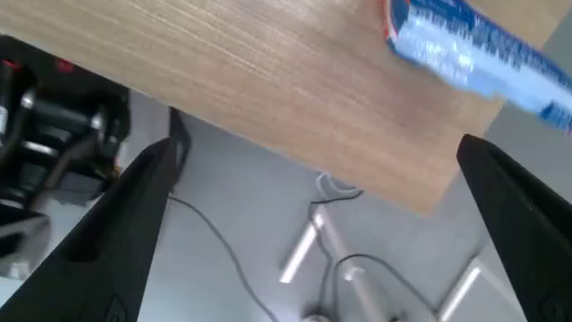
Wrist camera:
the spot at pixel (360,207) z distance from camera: 133 cm
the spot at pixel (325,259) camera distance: 138 cm
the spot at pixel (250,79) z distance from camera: 33 cm
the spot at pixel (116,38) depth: 30 cm
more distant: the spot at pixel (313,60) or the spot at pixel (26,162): The spot at pixel (26,162)
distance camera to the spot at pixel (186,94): 33 cm
